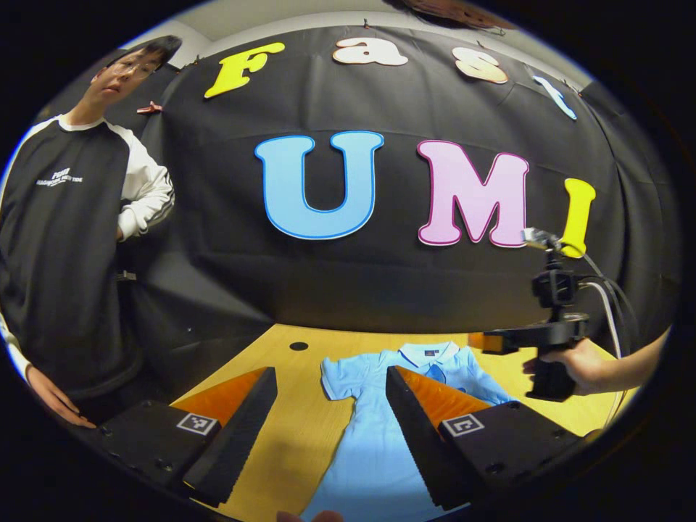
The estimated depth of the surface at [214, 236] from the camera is 60.6 centimetres.
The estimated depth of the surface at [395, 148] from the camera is 52.0 centimetres.
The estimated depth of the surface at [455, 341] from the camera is 62.0 centimetres.
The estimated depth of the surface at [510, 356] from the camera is 47.1 centimetres.
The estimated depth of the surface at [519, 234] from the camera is 54.4 centimetres.
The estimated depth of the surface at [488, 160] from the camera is 50.6 centimetres.
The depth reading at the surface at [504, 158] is 49.3 centimetres.
